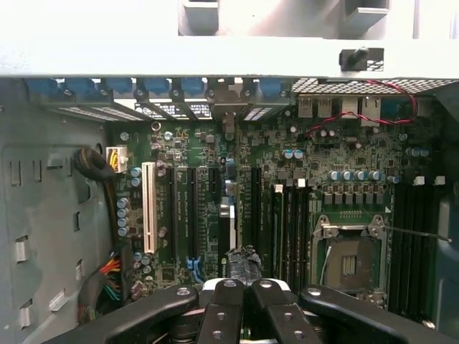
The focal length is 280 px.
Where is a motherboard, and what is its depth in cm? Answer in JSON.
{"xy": [208, 188], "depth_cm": 27.5}
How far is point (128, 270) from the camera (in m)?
0.265
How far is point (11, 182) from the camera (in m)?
0.150
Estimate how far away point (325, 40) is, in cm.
12.0
